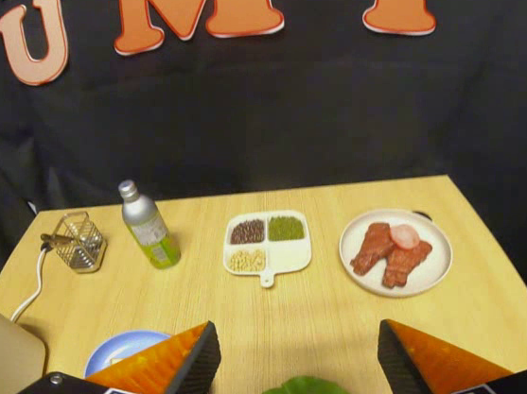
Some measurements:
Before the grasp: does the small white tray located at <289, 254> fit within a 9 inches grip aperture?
yes

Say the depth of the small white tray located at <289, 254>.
It's about 20.9 inches away.

